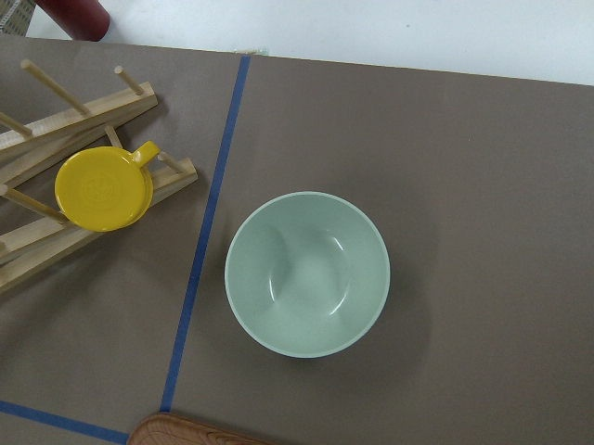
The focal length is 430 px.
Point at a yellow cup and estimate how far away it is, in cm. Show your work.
Position in the image: (104, 184)
Edge pixels: (104, 146), (113, 229)
Size in the image = sqrt((113 - 104)**2 + (229 - 146)**2) = 83 px
Physical size ~ 6.6 cm
Depth = focal length * physical size / size in the image = 430 * 6.6 / 83 = 34.2 cm
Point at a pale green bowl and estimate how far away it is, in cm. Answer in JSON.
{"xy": [308, 264], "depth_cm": 39.7}
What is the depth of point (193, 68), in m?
0.468
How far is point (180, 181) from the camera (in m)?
0.424
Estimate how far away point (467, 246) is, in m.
0.390
